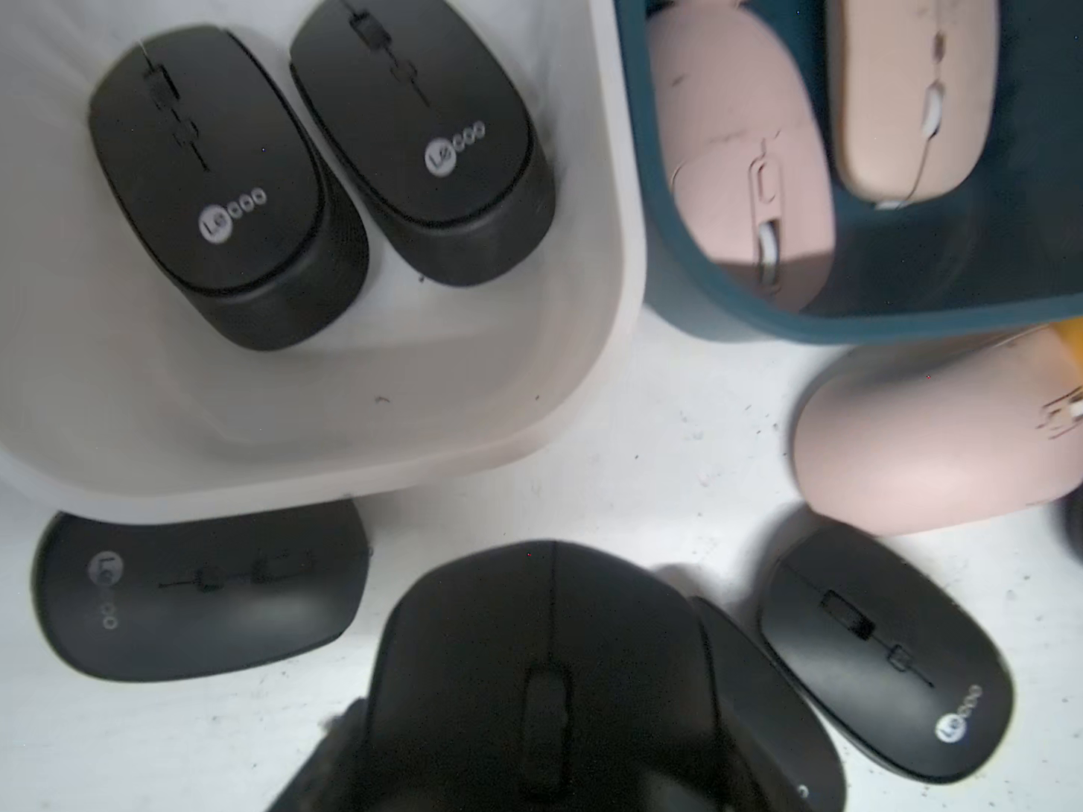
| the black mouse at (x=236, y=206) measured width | 2.2 in |
